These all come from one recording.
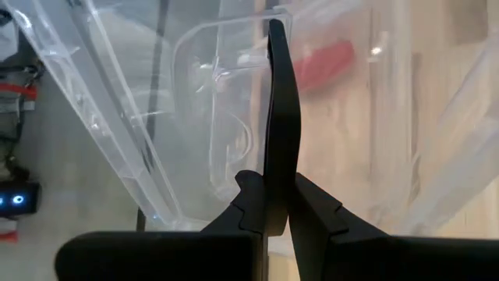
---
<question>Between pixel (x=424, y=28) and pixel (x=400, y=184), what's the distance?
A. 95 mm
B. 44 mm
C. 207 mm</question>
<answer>C</answer>
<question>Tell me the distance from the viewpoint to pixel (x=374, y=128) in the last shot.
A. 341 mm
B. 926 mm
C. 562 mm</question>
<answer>A</answer>
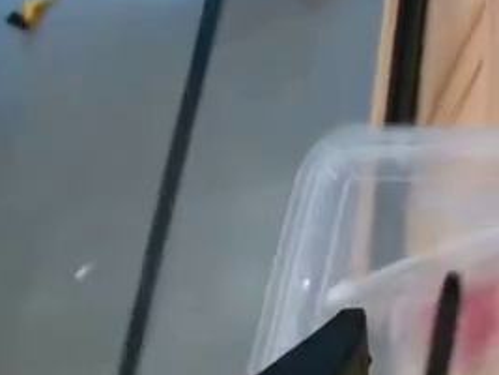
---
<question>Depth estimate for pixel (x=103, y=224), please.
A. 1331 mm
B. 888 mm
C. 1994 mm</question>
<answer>C</answer>
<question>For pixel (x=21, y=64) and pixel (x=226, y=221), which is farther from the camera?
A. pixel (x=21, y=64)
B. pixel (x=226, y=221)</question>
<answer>A</answer>
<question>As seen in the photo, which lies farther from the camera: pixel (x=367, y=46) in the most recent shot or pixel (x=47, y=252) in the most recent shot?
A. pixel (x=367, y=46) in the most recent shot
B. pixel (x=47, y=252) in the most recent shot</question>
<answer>B</answer>
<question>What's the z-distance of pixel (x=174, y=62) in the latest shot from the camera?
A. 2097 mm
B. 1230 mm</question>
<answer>A</answer>
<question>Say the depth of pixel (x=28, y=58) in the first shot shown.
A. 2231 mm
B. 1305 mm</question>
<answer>A</answer>
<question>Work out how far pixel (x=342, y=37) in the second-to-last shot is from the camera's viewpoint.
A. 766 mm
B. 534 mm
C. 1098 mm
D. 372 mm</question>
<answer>D</answer>
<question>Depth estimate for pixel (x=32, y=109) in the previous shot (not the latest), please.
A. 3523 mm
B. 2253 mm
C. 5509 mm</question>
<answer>B</answer>
